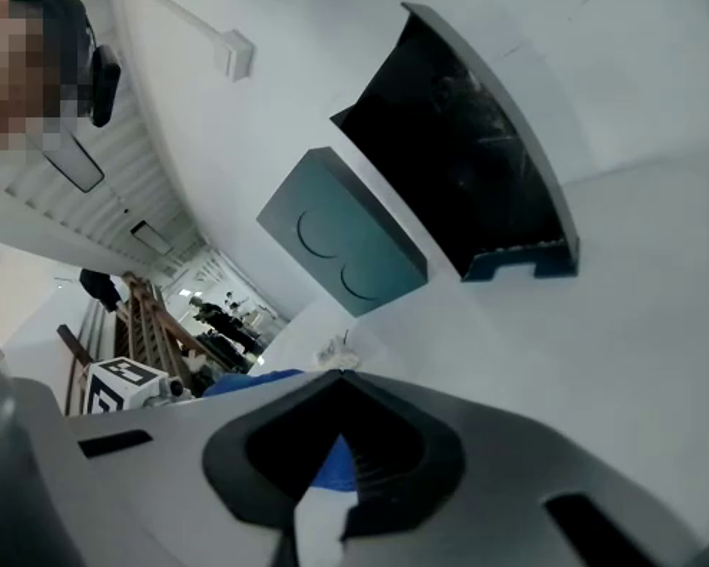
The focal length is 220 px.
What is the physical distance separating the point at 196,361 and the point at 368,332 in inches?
115.09

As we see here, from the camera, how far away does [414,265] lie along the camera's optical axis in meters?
0.294

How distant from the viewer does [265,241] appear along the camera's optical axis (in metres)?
1.167

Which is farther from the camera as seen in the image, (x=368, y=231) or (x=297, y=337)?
(x=297, y=337)

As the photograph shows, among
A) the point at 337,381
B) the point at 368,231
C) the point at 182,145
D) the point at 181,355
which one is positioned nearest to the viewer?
the point at 337,381

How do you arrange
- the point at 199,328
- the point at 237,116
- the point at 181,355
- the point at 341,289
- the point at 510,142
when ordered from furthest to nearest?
the point at 199,328, the point at 181,355, the point at 237,116, the point at 341,289, the point at 510,142

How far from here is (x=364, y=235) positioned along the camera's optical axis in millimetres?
283

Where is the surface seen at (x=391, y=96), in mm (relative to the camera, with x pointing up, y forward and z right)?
(175, 162, 38)

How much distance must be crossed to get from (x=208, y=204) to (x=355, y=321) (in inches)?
66.04

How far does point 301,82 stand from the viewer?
299mm

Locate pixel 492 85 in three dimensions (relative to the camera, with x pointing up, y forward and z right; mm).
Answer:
(126, 95, 93)

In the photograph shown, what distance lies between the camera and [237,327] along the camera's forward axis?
3699 millimetres

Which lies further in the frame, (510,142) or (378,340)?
(378,340)

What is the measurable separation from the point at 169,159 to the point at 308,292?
5.208 ft

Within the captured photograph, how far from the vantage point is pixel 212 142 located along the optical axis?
0.654m

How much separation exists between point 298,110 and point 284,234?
0.283 metres

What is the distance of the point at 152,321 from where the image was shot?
6.560 feet

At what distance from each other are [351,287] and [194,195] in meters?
1.986

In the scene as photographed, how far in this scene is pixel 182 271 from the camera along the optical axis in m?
3.409

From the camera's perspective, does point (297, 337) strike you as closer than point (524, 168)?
No

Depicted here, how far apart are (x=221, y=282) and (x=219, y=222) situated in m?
2.593

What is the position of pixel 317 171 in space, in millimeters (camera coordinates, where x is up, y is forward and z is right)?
(139, 244, -45)

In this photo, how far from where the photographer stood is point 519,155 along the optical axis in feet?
0.455
